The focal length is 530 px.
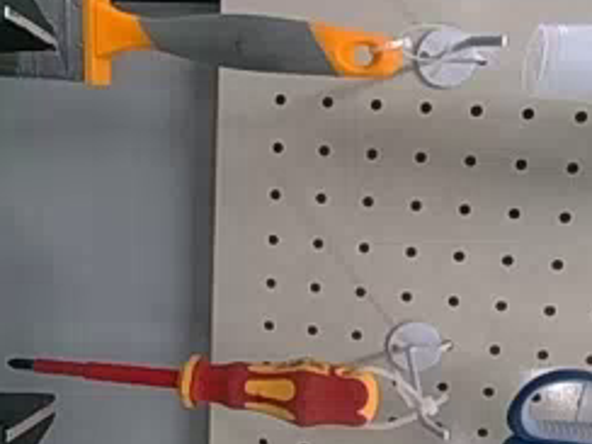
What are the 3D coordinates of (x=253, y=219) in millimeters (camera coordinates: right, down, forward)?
(-27, -1, 337)

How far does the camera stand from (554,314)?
0.318 meters

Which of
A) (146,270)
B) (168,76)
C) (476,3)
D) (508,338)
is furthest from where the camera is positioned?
(146,270)

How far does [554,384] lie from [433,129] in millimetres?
153

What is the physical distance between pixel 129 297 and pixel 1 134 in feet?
0.494

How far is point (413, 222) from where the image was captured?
322 millimetres

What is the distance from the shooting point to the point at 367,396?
250mm

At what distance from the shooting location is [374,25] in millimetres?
306

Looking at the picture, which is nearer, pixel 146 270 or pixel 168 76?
pixel 168 76

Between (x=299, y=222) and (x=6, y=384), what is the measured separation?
0.284 m

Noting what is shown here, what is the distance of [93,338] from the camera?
400 millimetres

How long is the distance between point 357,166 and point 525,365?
0.163 meters

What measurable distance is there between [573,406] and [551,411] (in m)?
0.011

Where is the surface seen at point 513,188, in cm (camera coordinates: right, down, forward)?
(12.8, -2.0, 31.0)

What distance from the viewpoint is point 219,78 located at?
0.325m

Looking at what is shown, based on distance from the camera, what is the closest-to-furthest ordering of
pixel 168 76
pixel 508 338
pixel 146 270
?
pixel 508 338, pixel 168 76, pixel 146 270

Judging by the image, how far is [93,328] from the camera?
398mm

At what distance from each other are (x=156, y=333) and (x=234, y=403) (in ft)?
0.487

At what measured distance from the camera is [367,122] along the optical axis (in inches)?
12.45

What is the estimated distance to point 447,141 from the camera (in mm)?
311

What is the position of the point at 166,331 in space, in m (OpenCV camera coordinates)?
(-0.096, 0.081, 0.389)

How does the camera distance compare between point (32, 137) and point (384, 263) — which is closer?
point (384, 263)

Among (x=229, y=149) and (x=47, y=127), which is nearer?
(x=229, y=149)
